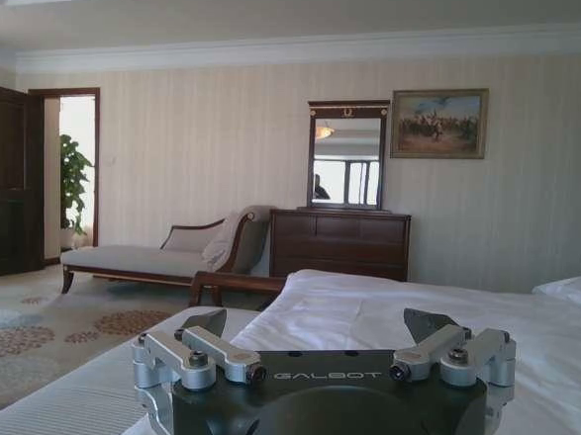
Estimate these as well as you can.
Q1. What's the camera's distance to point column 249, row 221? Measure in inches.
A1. It's about 123.2 inches away.

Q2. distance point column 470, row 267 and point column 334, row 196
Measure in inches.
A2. The distance is about 54.0 inches.

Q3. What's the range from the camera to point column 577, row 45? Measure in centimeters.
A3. 317.2 centimeters or so.

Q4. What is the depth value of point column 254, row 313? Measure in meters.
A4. Its depth is about 1.669 meters.

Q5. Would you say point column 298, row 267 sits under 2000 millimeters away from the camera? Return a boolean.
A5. False

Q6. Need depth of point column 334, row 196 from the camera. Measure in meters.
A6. It's 3.635 meters away.

